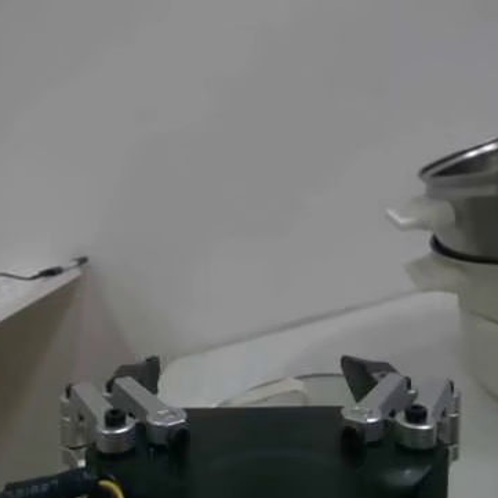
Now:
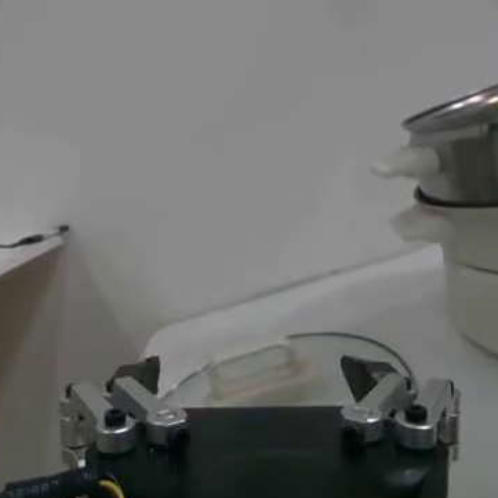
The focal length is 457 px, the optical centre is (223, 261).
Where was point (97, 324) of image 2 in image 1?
[112, 355]
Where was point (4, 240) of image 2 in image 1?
[25, 272]
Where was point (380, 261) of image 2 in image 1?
[394, 298]
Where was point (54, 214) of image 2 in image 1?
[74, 246]
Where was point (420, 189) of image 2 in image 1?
[436, 238]
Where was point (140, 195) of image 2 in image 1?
[158, 229]
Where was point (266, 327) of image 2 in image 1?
[281, 364]
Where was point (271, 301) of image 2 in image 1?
[285, 336]
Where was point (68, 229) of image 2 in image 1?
[86, 261]
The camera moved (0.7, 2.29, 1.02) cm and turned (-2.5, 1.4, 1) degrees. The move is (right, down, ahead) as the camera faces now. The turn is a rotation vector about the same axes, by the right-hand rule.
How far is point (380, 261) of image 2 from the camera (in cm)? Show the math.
In image 1: (394, 298)
Lens distortion: small
Without the rotation = (394, 298) rotated by (2.5, -1.4, -1) degrees = (381, 275)
Shift in y = 275 - 261 = 14 px
Pixels from centre = 275 - 261 = 14 px
Depth = (focal length · move down - pixels from centre · move ahead) / shift = (457 · 2.29 - 14 · 1.02) / 14 = (1046.53 - 14.28) / 14 = 1032.25 / 14 = 73.7 cm
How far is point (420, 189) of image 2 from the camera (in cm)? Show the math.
In image 1: (436, 238)
Lens distortion: small
Without the rotation = (436, 238) rotated by (2.5, -1.4, -1) degrees = (423, 215)
Shift in y = 215 - 189 = 26 px
Pixels from centre = 215 - 261 = -46 px
Depth = (focal length · move down - pixels from centre · move ahead) / shift = (457 · 2.29 - (-46) · 1.02) / 26 = (1046.53 - (-46.92)) / 26 = 1093.45 / 26 = 42.1 cm
